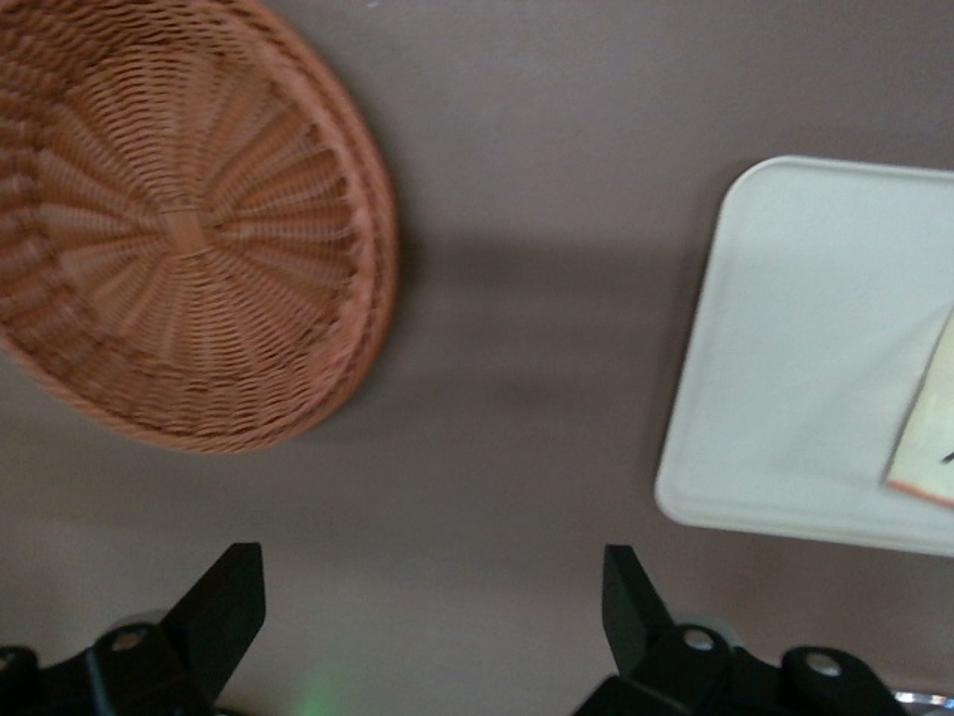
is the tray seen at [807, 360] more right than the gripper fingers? Yes
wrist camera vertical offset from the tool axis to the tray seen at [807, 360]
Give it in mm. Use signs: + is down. -17
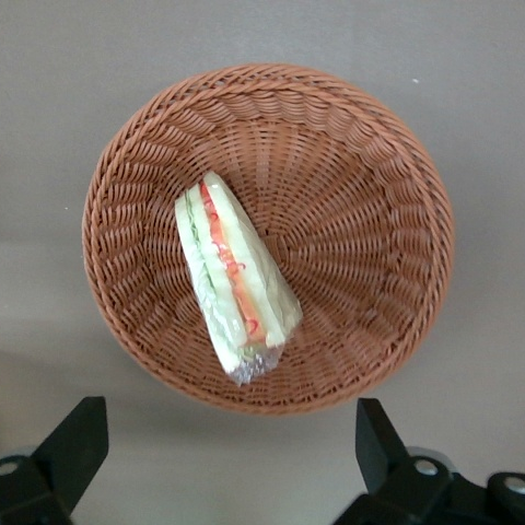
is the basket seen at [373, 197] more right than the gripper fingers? Yes
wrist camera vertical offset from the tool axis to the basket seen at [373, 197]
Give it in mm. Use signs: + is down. -78
